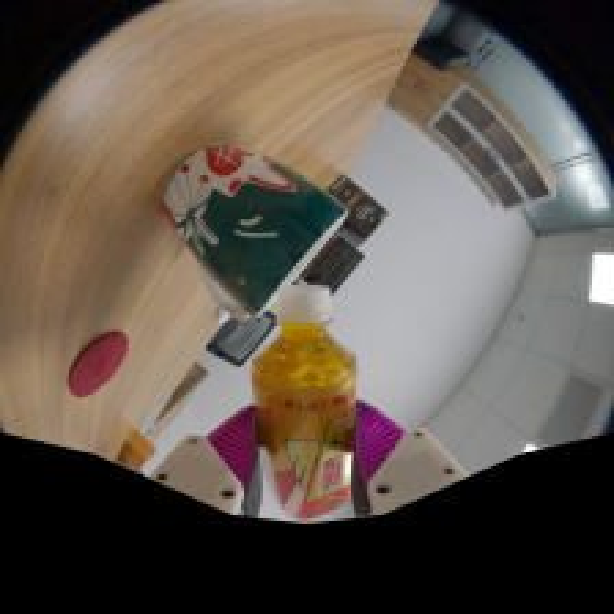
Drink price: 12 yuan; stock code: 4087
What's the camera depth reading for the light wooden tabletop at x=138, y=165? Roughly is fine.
0.08 metres.

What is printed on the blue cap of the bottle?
The bottle's cap is white, not blue.

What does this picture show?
It shows a gripper holding a bottle of yellow liquid beside a wooden table with a decorated cup on it.

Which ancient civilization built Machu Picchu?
Machu Picchu was built by the Inca.

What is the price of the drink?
12 yuan

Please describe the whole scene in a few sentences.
A gripper with purple ridged fingers holds a bottle of yellow drink near a light wooden table. A patterned cup and a round red coaster-like disc are on the table. Behind them is a room with pale surfaces, a shelf unit and a ceiling with bright lights.

